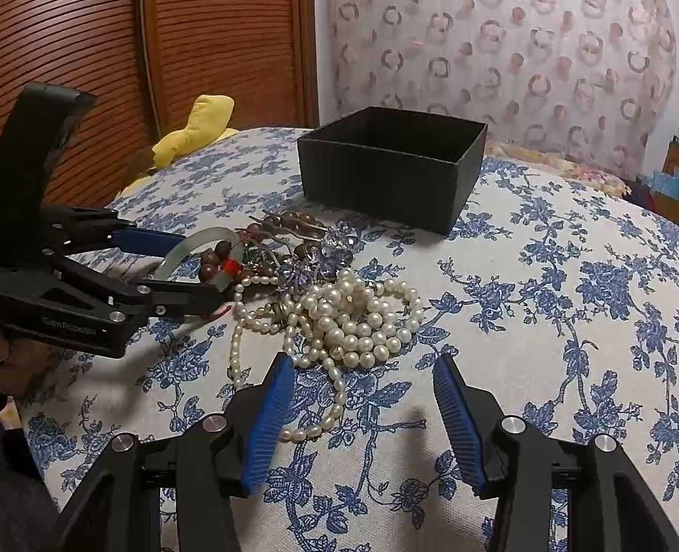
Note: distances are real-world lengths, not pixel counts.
d(the point at (444, 495), the point at (289, 300)): 13 centimeters
measured distance the point at (155, 263) to the point at (236, 468): 21 centimeters
distance camera to the point at (444, 495): 10 centimeters
the point at (292, 476) z distance from camera: 11 centimeters
the point at (236, 468) camera depth: 6 centimeters
closest between the point at (505, 96) and the point at (620, 356): the point at (620, 356)
depth order the point at (155, 263) vs the point at (289, 300) - farther: the point at (155, 263)
